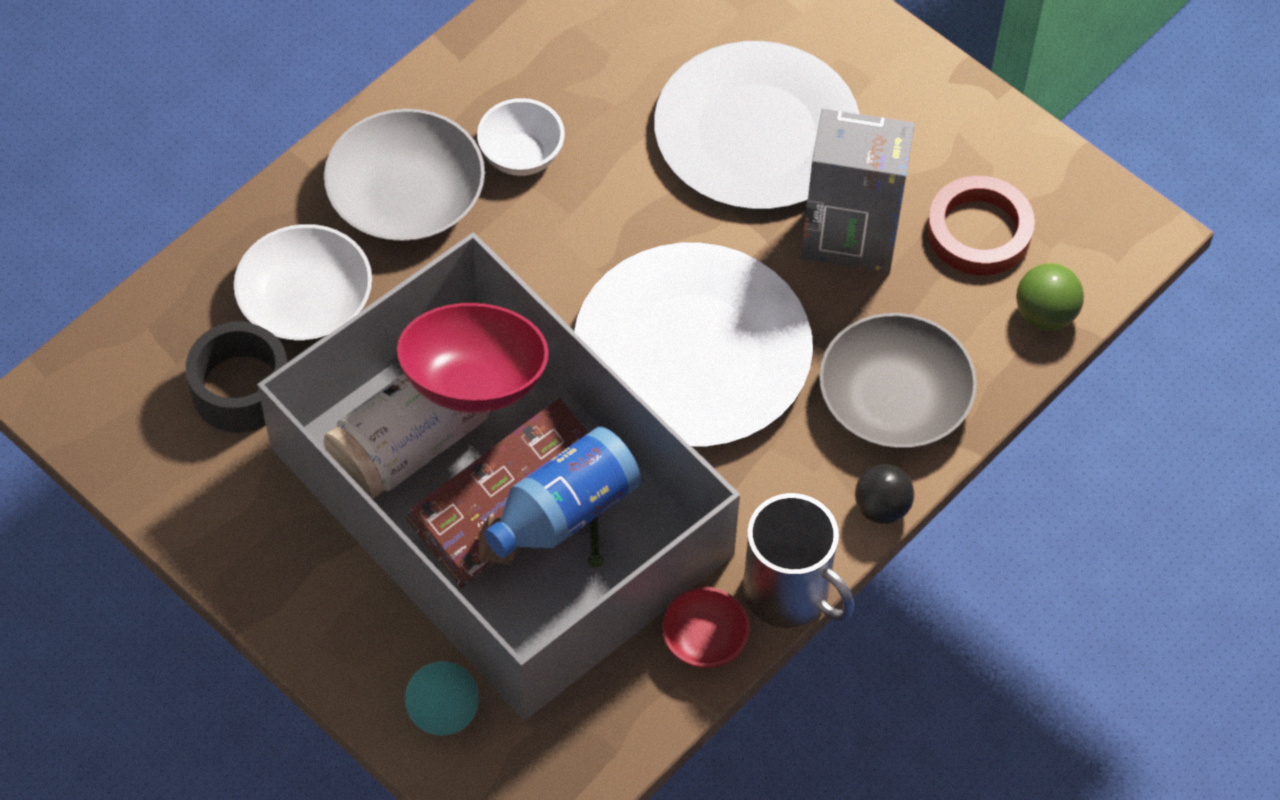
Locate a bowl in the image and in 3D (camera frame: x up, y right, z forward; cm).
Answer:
[705, 627], at (-21.2, 6.1, 257.7)

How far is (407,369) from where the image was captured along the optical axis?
254.7 centimetres

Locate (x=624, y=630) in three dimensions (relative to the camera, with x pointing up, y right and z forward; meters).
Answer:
(-0.212, -0.014, 2.551)

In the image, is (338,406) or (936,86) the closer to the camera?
(338,406)

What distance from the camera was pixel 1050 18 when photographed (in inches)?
135.53

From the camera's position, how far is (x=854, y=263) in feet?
9.124

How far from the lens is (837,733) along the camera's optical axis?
3276 millimetres

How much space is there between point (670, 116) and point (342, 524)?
0.568 m

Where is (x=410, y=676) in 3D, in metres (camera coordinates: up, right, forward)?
(-0.255, -0.212, 2.553)

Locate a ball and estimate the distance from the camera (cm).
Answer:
(1050, 296), 270.1 cm

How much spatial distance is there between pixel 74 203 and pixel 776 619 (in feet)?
4.792

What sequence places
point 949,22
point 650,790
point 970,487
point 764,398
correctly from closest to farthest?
point 650,790 → point 764,398 → point 970,487 → point 949,22

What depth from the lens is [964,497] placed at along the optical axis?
344.0cm

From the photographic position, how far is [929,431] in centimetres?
267.8

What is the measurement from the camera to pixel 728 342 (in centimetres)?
273.6

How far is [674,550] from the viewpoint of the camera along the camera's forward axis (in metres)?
2.498

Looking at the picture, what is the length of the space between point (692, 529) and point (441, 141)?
22.45 inches

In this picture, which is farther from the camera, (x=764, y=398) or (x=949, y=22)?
(x=949, y=22)

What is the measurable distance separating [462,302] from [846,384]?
0.387m
